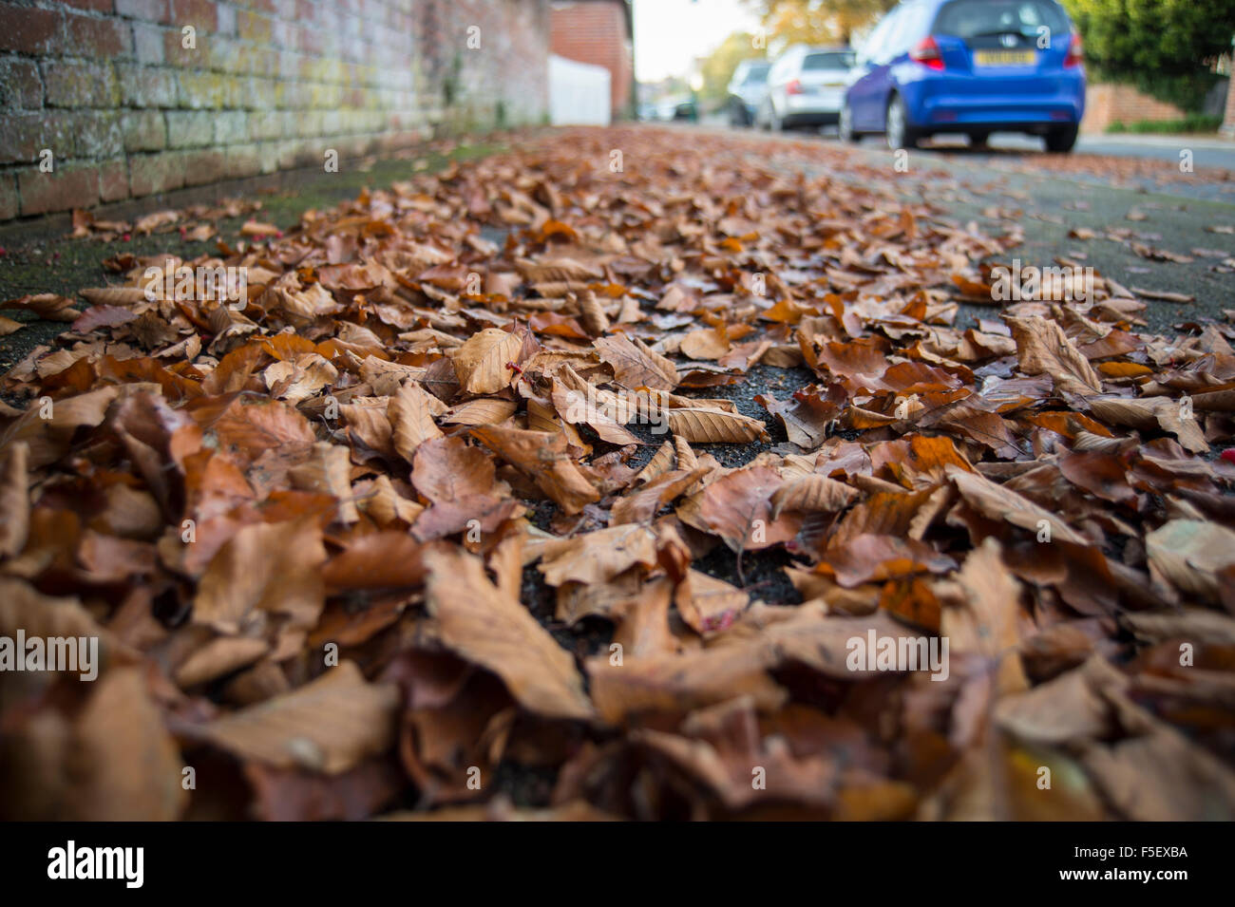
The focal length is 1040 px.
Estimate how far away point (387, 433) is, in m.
1.108
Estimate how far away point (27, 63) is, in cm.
169.9
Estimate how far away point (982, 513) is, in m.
1.008
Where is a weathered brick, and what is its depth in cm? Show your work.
Position in the image: (58, 189)
Edge pixels: (21, 194), (98, 182)
Size in the image = sqrt((98 - 21)^2 + (194 - 182)^2) = 78 px
Actual size: about 13.5 cm
Depth = focal length * actual size / size in the image = 1040 * 13.5 / 78 = 180.0 cm
